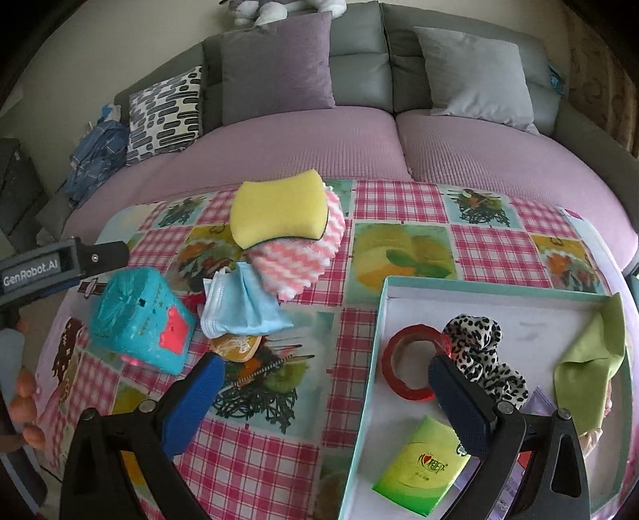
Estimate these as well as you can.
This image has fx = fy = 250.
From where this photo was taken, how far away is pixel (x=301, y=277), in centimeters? 23 centimeters
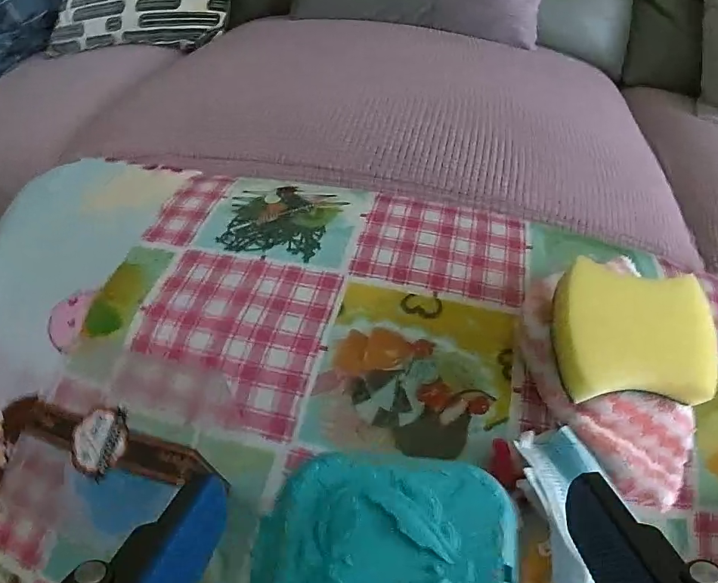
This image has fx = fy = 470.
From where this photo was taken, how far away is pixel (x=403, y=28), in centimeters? 67 centimeters
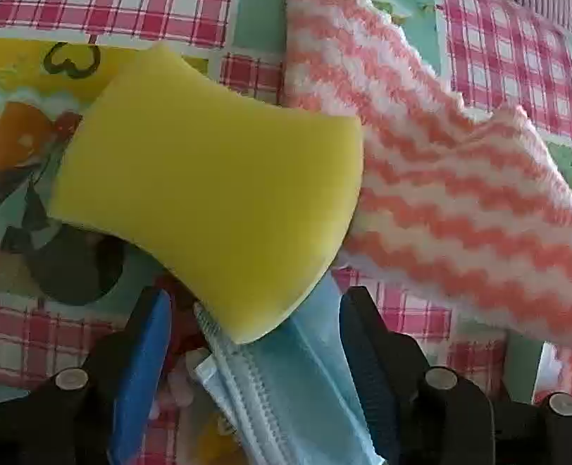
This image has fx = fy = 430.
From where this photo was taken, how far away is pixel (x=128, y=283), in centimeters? 17 centimeters
